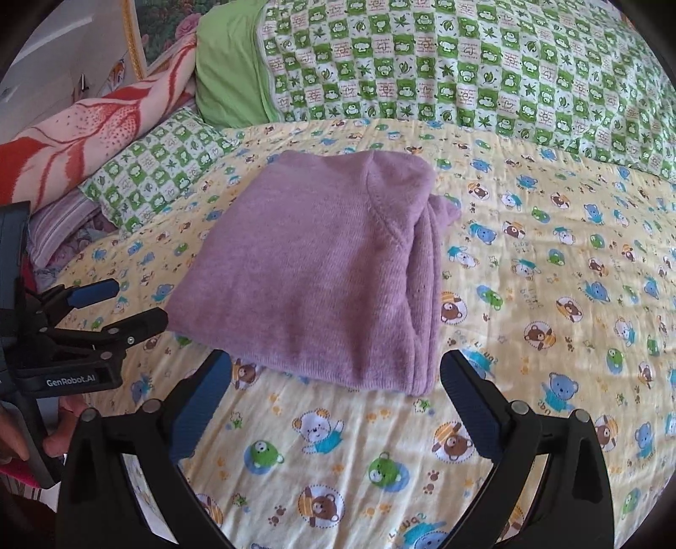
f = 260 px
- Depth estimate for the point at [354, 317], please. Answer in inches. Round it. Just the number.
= 7
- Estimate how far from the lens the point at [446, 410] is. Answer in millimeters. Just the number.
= 156
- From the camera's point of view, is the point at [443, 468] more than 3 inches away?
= yes
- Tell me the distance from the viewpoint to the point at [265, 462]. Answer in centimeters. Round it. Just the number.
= 14
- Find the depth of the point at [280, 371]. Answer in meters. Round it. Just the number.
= 0.19
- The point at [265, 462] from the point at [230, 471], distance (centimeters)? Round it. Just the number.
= 3
